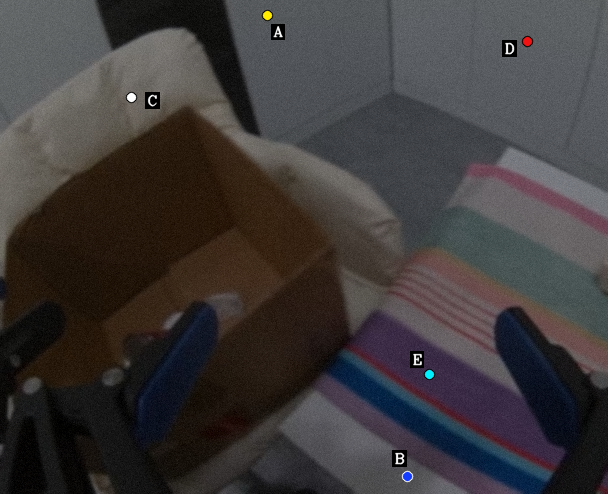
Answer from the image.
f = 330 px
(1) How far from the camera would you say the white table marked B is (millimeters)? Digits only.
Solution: 244
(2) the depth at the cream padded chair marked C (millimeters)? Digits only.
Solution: 475
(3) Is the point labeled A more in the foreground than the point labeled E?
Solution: No
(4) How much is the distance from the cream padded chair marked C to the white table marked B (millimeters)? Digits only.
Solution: 644
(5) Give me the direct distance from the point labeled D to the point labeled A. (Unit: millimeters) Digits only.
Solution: 901
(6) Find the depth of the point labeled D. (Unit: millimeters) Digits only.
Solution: 774
